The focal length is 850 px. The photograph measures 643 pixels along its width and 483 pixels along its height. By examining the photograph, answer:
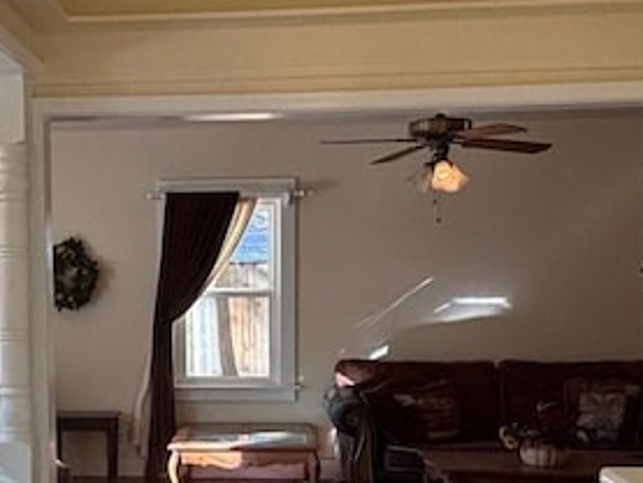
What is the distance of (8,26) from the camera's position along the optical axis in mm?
2608

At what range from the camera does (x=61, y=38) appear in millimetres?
2985

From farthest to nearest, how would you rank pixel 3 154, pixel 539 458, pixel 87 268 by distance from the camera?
1. pixel 87 268
2. pixel 539 458
3. pixel 3 154

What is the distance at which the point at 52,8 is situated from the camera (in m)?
2.74

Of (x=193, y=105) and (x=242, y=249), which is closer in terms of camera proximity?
(x=193, y=105)

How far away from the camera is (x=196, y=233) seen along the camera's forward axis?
634 centimetres

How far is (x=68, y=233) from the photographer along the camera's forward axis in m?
6.41

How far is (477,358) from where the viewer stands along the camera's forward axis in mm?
6591

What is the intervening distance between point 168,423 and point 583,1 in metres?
4.30

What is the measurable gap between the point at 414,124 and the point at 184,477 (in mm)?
2776

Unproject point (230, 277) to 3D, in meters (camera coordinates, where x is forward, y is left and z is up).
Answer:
(6.54, 0.70, -0.28)

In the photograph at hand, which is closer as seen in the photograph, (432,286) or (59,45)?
(59,45)

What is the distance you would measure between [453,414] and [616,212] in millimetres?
2009

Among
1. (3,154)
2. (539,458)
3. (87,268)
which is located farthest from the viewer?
(87,268)

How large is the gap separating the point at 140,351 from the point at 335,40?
3.92m

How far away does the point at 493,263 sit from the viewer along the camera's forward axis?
6.67m

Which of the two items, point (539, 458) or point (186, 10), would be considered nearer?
point (186, 10)

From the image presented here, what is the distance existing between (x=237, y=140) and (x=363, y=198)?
3.40 feet

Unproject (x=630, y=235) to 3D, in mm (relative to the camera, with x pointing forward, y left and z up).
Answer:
(6778, -2217, 20)

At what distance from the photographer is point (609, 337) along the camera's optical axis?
6.71 metres

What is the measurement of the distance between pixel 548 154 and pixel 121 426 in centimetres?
376

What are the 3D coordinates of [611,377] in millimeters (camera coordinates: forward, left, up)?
(6167, -1933, -940)

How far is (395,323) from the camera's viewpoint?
6.56 metres
